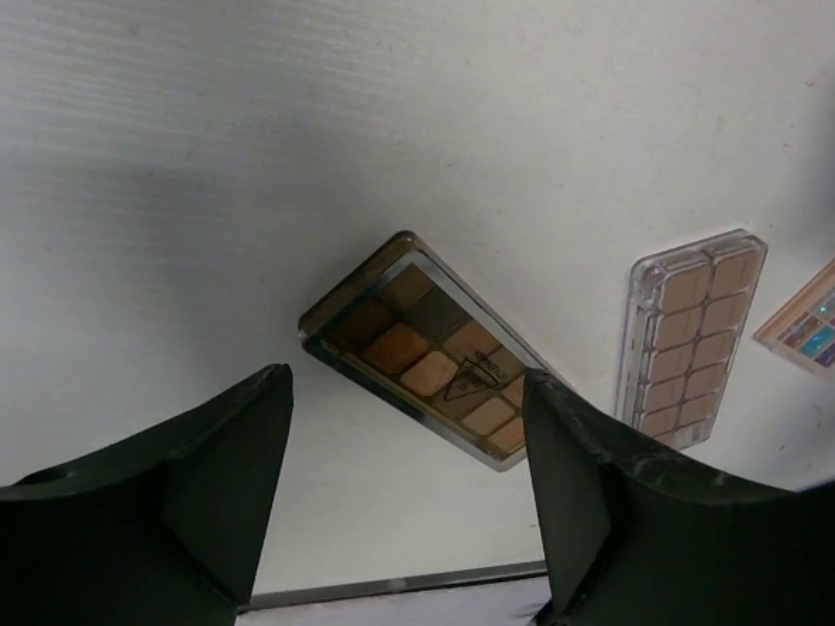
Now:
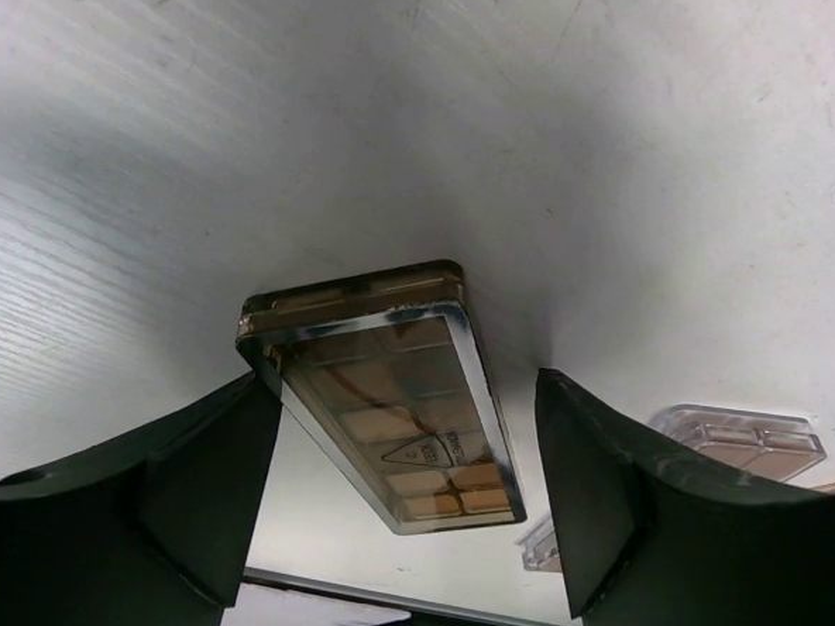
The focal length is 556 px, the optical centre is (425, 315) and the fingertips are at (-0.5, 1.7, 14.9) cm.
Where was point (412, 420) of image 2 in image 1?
[449, 360]
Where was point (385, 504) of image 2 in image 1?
[480, 448]
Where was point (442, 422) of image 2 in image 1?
[469, 350]
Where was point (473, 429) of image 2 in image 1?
[495, 347]
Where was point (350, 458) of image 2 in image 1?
[431, 416]
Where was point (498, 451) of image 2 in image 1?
[526, 360]
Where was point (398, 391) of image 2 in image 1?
[426, 340]
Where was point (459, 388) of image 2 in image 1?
[463, 318]
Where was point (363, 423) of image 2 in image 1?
[418, 379]
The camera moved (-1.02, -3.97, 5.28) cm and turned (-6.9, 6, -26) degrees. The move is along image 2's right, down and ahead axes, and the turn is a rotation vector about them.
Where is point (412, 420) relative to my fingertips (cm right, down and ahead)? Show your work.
Same point in image 1: (449, 360)
Lens distortion: small
Without the rotation = (449, 360) rotated by (6.9, -6, 26) degrees = (385, 288)
Disparity in y = 288 - 420 = -132 px
Pixels from centre = 288 - 315 = -27 px
Depth = (focal length * move down - pixels from centre * move ahead) / disparity = (556 * (-3.97) - (-27) * 5.28) / (-132) = (-2207.32 - (-142.56)) / (-132) = -2064.76 / (-132) = 15.6 cm
Right of the camera = (x - centre x) * depth / focal length = (412 - 425) * 15.6 / 556 = -0.4 cm
Down from the camera = (y - centre y) * depth / focal length = (420 - 315) * 15.6 / 556 = 2.9 cm
From the fingertips = (right, down, depth) - fingertips = (-0.4, 2.9, 15.6) - (-0.5, 1.7, 14.9) = (0.1, 1.2, 0.7) cm
If I closed now, would that point be between the fingertips? maybe
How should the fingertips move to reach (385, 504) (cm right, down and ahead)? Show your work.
Same point in image 1: (480, 448)
Lens distortion: small
Without the rotation = (480, 448) rotated by (6.9, -6, 26) degrees = (375, 379)
Disparity in y = 379 - 504 = -125 px
Pixels from centre = 379 - 315 = 64 px
Depth = (focal length * move down - pixels from centre * move ahead) / disparity = (556 * (-3.97) - 64 * 5.28) / (-125) = (-2207.32 - 337.92) / (-125) = -2545.24 / (-125) = 20.4 cm
Right of the camera = (x - centre x) * depth / focal length = (385 - 425) * 20.4 / 556 = -1.5 cm
Down from the camera = (y - centre y) * depth / focal length = (504 - 315) * 20.4 / 556 = 6.9 cm
From the fingertips = (right, down, depth) - fingertips = (-1.5, 6.9, 20.4) - (-0.5, 1.7, 14.9) = (-1.0, 5.2, 5.5) cm
If I closed now, would that point be between the fingertips? no
